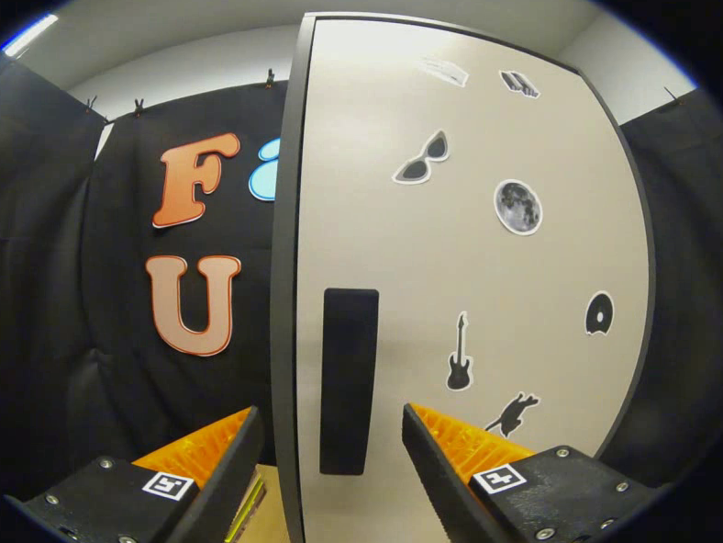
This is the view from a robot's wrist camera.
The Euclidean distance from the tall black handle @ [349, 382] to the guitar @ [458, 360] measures 7.6cm.
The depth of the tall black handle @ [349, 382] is 16.6cm.
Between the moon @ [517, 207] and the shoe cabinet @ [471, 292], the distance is 8.2cm.
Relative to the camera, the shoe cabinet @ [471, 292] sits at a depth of 19.0cm.
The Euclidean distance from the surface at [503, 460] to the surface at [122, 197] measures 98.4cm.
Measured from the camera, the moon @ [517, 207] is 19.6cm away.
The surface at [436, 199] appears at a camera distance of 19.1cm.
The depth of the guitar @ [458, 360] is 18.7cm.
